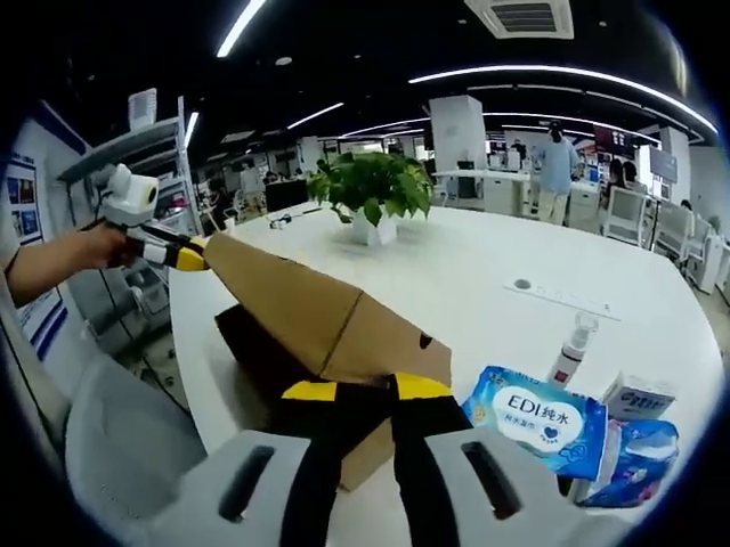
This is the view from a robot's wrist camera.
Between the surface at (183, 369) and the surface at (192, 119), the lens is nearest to the surface at (183, 369).
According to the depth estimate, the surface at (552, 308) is 0.349 metres from the camera.
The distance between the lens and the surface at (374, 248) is 0.717 metres.
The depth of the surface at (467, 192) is 4.416 metres.
